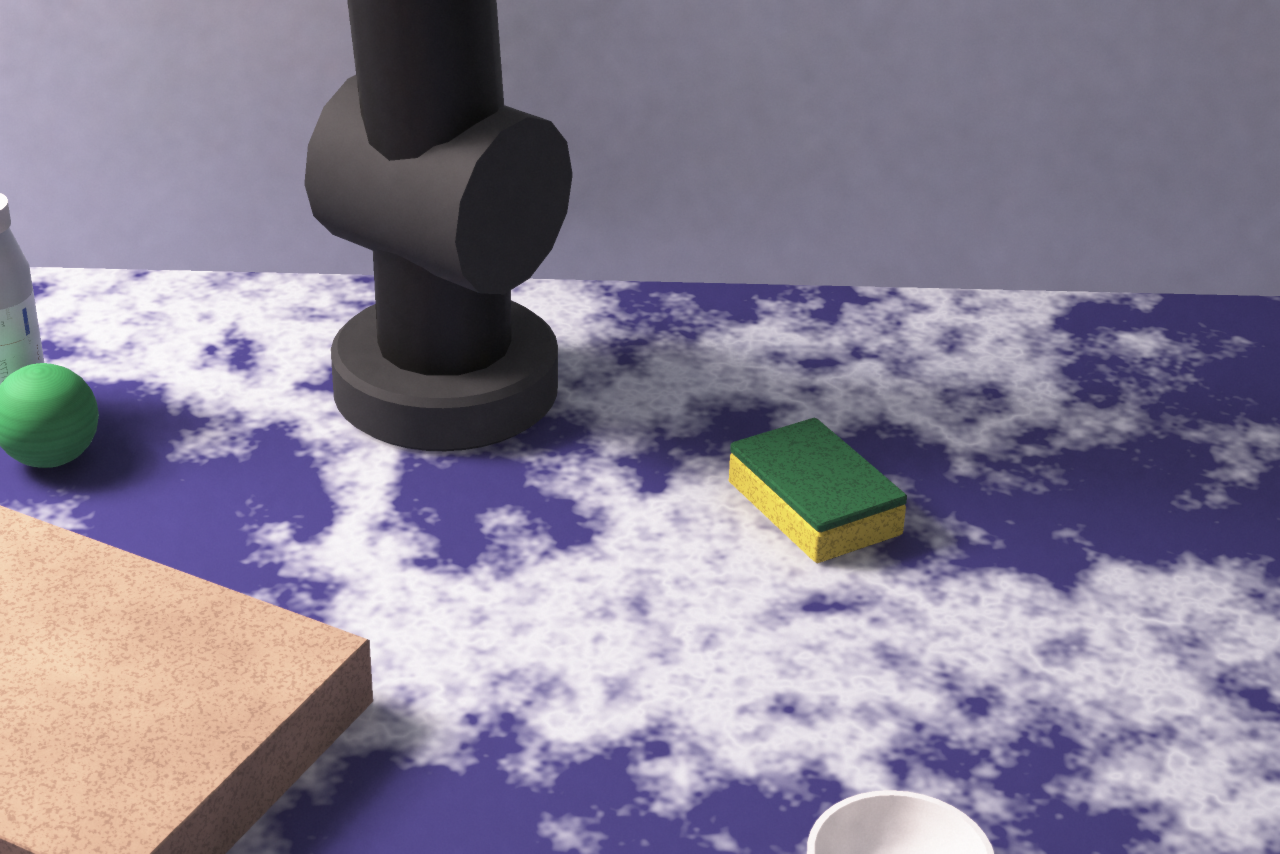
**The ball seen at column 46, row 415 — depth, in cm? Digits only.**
111.5

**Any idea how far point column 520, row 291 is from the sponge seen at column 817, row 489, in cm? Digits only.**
30.4

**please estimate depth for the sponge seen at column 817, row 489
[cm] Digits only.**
110.3

